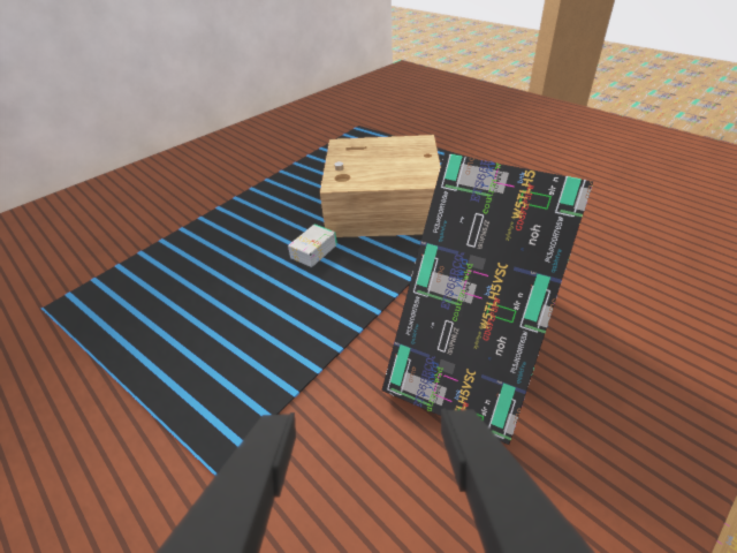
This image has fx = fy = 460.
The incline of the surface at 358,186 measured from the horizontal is 2°.
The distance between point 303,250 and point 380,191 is 4.9 inches.
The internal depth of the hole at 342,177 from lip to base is 0.3 inches.
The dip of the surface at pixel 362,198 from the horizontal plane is 90°.
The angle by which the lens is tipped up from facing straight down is 48°.
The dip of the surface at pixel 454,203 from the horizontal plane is 54°.
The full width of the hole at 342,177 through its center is 0.9 inches.
